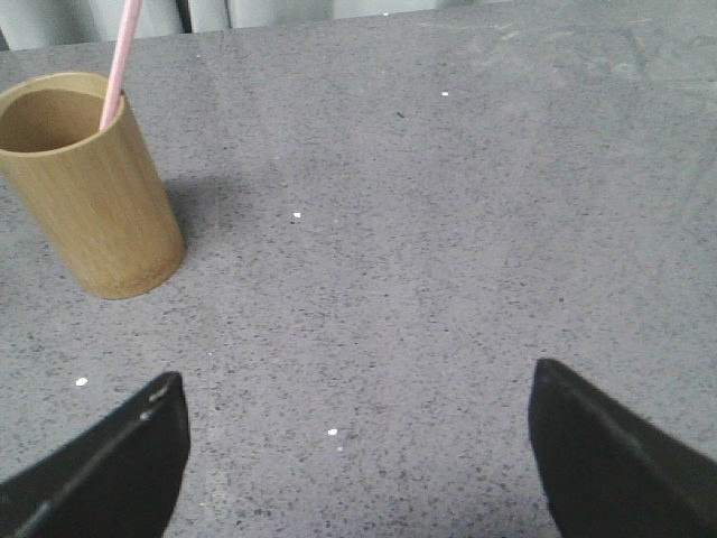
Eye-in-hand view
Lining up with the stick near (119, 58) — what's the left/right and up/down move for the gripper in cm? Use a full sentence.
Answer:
Centering the claw on the stick near (119, 58) means moving it 13.4 cm left and 6.5 cm up.
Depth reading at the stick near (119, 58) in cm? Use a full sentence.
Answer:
From the viewpoint of this photo, the stick near (119, 58) is 30.5 cm away.
